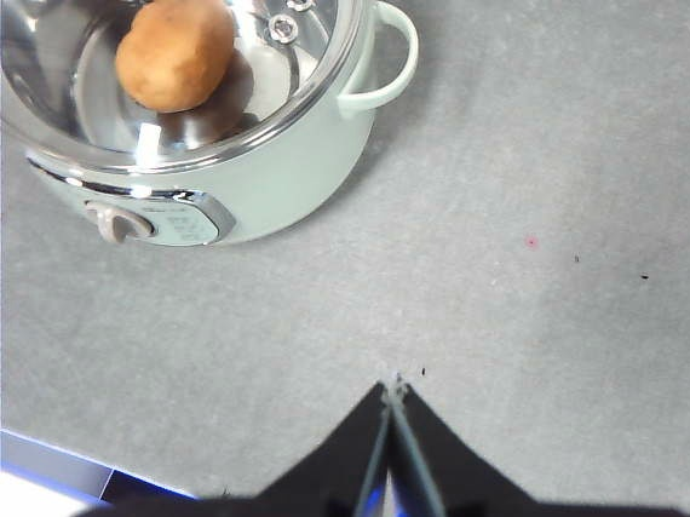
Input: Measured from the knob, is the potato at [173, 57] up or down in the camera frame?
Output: up
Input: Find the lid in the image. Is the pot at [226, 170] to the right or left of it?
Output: right
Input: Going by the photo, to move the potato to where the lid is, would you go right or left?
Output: left
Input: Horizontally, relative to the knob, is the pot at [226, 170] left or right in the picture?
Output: right
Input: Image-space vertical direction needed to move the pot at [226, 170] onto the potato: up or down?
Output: up
